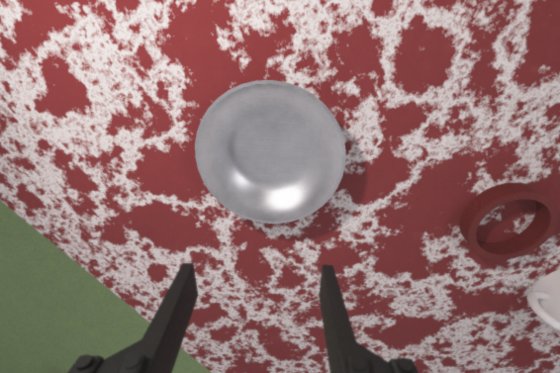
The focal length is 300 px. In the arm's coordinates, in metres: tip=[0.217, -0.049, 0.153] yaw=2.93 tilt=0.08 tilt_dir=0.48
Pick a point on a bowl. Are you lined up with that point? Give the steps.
Bowl: at (270, 151)
Spot straight below the gripper: (283, 143)
Offset right in the picture ≈ -0.013 m
Offset up in the picture ≈ -0.010 m
Picture right, in the arm's axes = (cos(yaw), sin(yaw)) = (cos(2.93), sin(2.93)) = (-0.978, 0.210)
Picture up, in the arm's axes = (-sin(yaw), cos(yaw)) = (-0.210, -0.978)
Move = offset right × picture right + offset up × picture up = -0.013 × (-0.978, 0.210) + (-0.010) × (-0.210, -0.978) = (0.015, 0.007) m
Goal = tip + move = (0.217, -0.049) + (0.015, 0.007) = (0.232, -0.042) m
Length of the move = √(0.015² + 0.007²) = 0.017 m
Lined up (within 0.02 m)? 0.017 < 0.02, so yes
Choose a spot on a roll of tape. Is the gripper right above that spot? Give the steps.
Roll of tape: at (521, 240)
Spot straight below the gripper: (283, 143)
Offset right in the picture ≈ 0.291 m
Offset up in the picture ≈ -0.107 m
Picture right, in the arm's axes = (cos(yaw), sin(yaw)) = (cos(2.93), sin(2.93)) = (-0.978, 0.210)
Picture up, in the arm's axes = (-sin(yaw), cos(yaw)) = (-0.210, -0.978)
Move = offset right × picture right + offset up × picture up = 0.291 × (-0.978, 0.210) + (-0.107) × (-0.210, -0.978) = (-0.262, 0.166) m
Goal = tip + move = (0.217, -0.049) + (-0.262, 0.166) = (-0.045, 0.117) m
Length of the move = √((-0.262)² + 0.166²) = 0.310 m
Lined up (within 0.02 m)? 0.310 ≥ 0.02, so no
